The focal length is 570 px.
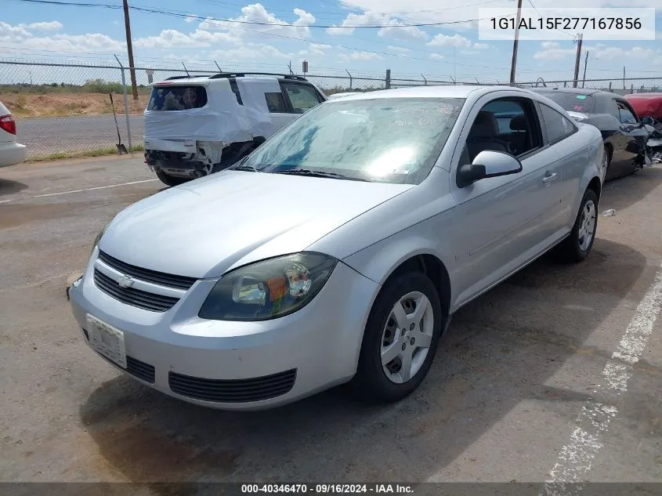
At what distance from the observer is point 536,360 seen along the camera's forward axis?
3447 mm

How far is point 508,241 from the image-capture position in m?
3.78

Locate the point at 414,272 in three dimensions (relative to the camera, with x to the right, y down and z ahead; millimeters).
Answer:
(431, 126, 2943)

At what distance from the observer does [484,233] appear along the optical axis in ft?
11.4

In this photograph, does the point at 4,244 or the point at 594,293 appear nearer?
the point at 594,293

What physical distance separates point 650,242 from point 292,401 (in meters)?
5.03

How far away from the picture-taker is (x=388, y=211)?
112 inches

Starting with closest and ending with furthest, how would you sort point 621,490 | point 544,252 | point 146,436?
point 621,490 < point 146,436 < point 544,252

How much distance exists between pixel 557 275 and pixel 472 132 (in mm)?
1942

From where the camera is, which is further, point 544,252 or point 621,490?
point 544,252

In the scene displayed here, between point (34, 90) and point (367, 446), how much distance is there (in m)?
53.2

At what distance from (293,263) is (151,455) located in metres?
1.13

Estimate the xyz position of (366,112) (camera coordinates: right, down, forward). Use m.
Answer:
(0.24, -0.92, 3.87)

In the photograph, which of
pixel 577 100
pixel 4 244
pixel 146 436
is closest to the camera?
pixel 146 436

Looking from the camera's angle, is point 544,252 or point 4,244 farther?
point 4,244

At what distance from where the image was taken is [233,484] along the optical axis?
243 centimetres

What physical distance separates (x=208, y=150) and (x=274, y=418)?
581 cm

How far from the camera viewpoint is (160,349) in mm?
2414

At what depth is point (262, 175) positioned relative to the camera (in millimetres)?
3613

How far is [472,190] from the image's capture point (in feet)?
11.0

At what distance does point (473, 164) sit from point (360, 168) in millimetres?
652

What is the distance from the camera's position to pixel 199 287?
2.44 meters

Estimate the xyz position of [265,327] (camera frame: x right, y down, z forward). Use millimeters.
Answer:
(-273, 331, 2352)
